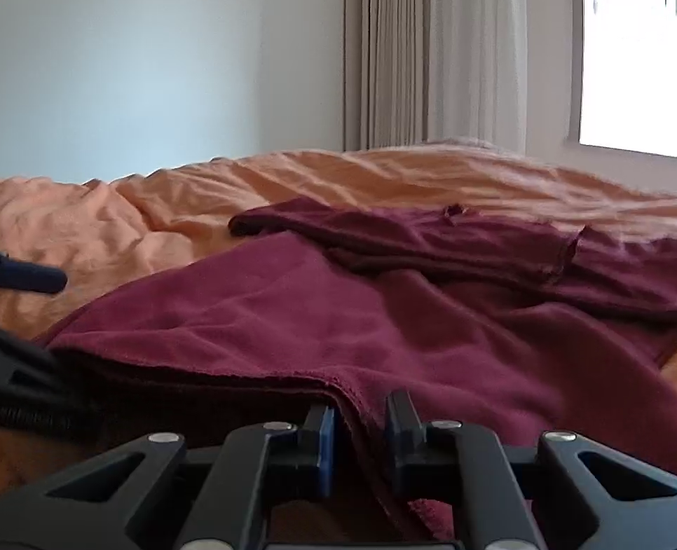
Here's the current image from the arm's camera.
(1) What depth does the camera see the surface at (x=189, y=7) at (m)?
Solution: Approximately 2.02 meters.
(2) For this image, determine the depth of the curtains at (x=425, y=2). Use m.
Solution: About 2.74 meters from the camera.
